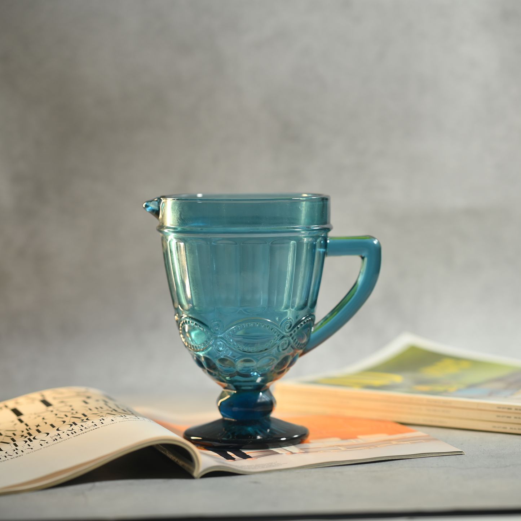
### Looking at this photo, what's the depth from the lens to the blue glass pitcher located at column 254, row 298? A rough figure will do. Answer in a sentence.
The blue glass pitcher located at column 254, row 298 sits 34 inches from the camera.

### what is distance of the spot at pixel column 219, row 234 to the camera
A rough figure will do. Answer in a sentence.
The spot at pixel column 219, row 234 sits 33 inches from the camera.

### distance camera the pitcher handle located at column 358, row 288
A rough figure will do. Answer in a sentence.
The pitcher handle located at column 358, row 288 lies at roughly 36 inches from the camera.

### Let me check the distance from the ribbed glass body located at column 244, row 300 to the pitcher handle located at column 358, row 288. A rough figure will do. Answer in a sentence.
The pitcher handle located at column 358, row 288 lies at a distance from the ribbed glass body located at column 244, row 300 of about 4 inches.

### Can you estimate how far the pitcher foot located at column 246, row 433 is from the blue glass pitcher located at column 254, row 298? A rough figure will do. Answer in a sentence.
As the crow flies, the blue glass pitcher located at column 254, row 298 to the pitcher foot located at column 246, row 433 is 4 inches.

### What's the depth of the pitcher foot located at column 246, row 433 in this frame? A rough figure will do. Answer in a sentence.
Relative to the camera, the pitcher foot located at column 246, row 433 sits at a depth of 34 inches.

